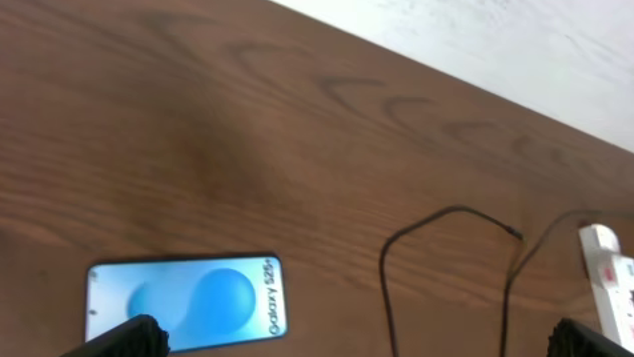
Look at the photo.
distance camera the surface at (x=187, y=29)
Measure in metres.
Estimated at 0.489 metres.
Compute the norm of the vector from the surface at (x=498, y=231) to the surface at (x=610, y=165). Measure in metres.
approx 0.382 metres
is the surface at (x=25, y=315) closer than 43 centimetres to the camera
Yes.
